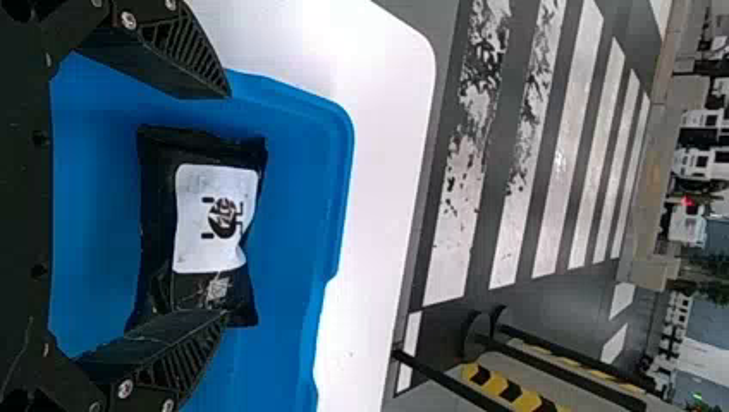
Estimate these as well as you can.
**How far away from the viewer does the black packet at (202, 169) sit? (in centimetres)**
It's about 22.7 cm away.

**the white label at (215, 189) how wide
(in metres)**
That'd be about 0.049 m.

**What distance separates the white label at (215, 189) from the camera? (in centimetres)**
Somewhere near 23.5 cm.

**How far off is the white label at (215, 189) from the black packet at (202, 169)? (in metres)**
Straight line: 0.016 m.

